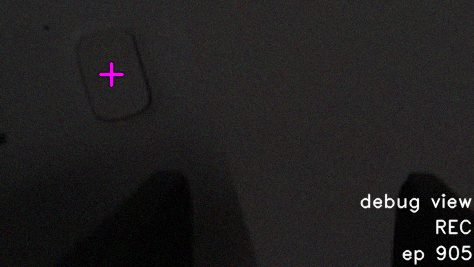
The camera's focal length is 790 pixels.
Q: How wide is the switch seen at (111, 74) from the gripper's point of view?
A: Approximately 1.2 centimetres
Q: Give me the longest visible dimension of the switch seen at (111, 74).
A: Approximately 1.9 centimetres
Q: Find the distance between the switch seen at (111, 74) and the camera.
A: Approximately 15.4 centimetres
